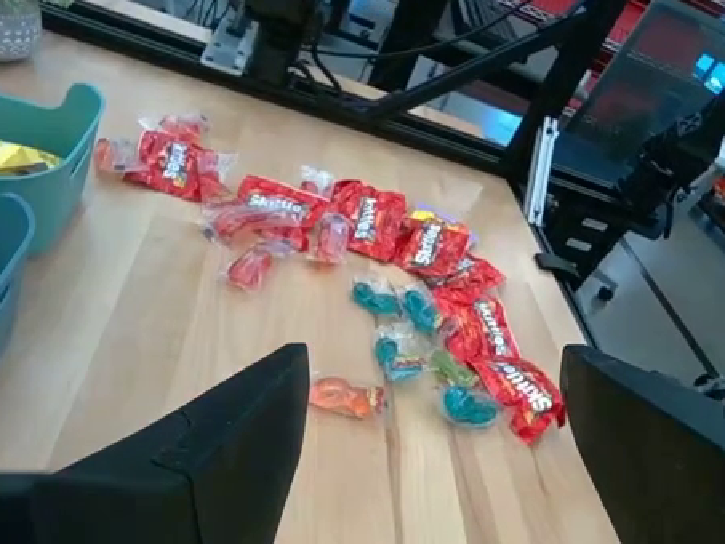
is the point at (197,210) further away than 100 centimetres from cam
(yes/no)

No.

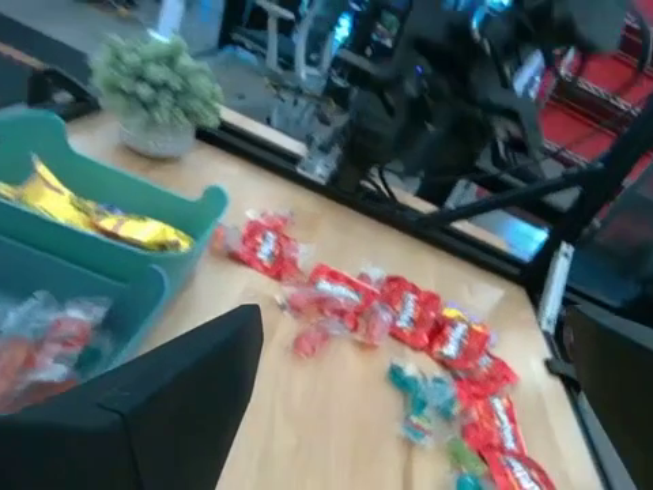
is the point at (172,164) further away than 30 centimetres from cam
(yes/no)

Yes.

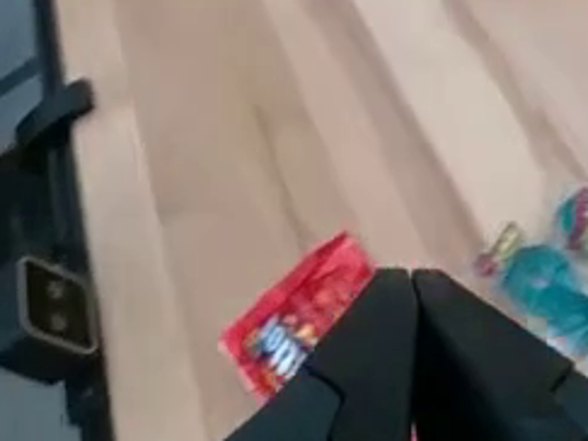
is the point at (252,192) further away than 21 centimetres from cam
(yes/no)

Yes.

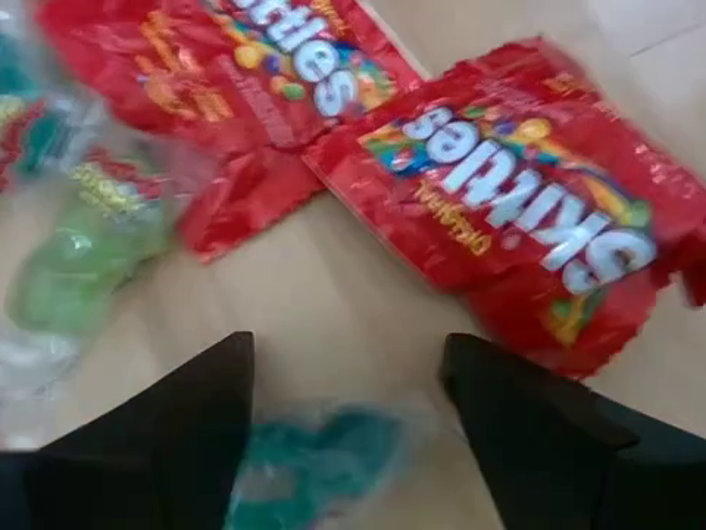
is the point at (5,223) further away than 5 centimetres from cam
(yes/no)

Yes.

